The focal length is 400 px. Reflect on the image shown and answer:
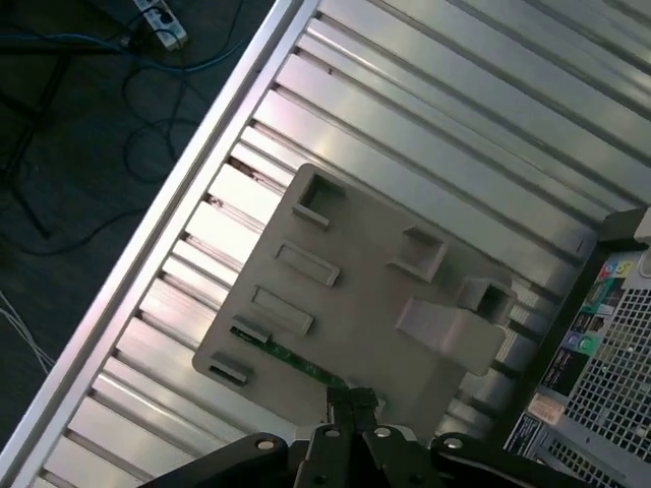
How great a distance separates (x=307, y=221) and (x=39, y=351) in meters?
1.158

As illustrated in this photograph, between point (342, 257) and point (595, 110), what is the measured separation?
0.276 meters

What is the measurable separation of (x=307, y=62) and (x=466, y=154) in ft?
0.553

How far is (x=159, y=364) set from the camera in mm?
354

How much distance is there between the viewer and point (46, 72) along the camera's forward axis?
1141 millimetres

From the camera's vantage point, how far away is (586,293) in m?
0.348

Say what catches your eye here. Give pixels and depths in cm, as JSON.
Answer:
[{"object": "grey fixture plate", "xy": [366, 295], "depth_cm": 35.3}]

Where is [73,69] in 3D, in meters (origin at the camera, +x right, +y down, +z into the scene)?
(-0.726, -0.524, 1.157)

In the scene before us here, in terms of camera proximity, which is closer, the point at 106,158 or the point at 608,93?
the point at 608,93

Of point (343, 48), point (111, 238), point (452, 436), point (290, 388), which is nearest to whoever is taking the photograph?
point (452, 436)

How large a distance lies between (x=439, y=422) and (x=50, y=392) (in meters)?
0.342

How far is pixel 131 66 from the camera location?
3.840 ft

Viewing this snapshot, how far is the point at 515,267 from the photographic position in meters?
0.366

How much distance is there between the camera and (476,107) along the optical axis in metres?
0.372

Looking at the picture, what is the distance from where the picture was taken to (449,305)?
0.356 meters

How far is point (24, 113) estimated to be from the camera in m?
1.122

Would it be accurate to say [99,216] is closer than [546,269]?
No

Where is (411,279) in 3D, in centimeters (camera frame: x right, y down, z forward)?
(7.7, 2.6, 35.5)
